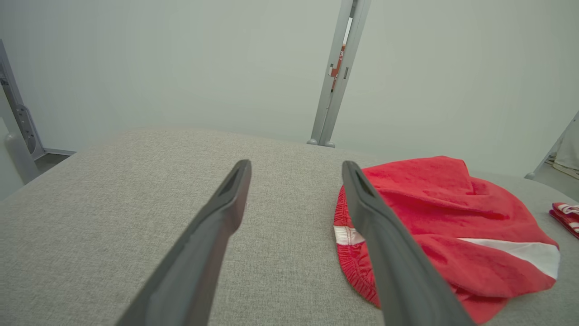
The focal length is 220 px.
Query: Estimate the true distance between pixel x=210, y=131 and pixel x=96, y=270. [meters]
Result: Around 0.310 m.
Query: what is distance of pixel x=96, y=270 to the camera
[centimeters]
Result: Around 18.4 cm.
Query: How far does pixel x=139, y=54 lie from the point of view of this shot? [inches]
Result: Around 25.3 in.
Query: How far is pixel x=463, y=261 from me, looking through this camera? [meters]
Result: Around 0.195 m.
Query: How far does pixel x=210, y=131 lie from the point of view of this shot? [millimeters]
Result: Around 455 mm.
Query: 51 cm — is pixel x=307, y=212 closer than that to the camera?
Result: Yes.
